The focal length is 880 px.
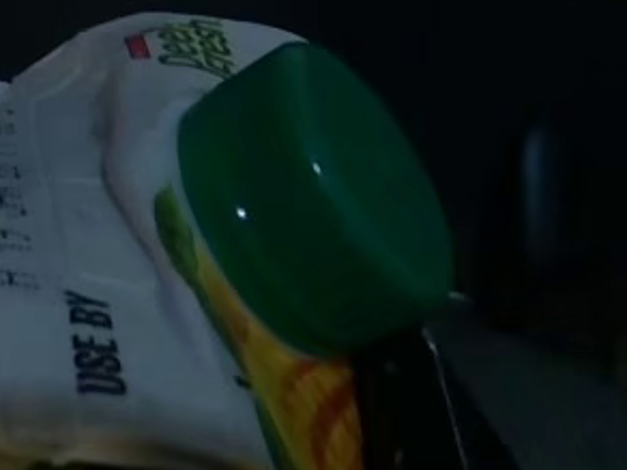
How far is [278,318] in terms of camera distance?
73 millimetres

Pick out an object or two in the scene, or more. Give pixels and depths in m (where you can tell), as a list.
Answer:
- carton (136, 398)
- round green screw cap (314, 192): 0.068 m

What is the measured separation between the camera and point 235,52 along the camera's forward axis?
108mm

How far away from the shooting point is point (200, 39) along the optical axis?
109 mm

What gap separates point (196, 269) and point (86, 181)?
1.4cm

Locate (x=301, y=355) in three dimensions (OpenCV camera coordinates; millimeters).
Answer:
(-1, 10, 75)

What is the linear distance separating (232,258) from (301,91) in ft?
0.049

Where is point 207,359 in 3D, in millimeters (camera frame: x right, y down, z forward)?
(-8, 10, 67)

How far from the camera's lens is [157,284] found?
0.228ft

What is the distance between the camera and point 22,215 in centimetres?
7.2

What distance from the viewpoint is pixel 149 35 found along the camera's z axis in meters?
0.106

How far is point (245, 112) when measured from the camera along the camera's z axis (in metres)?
0.073

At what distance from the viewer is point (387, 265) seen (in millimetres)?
72
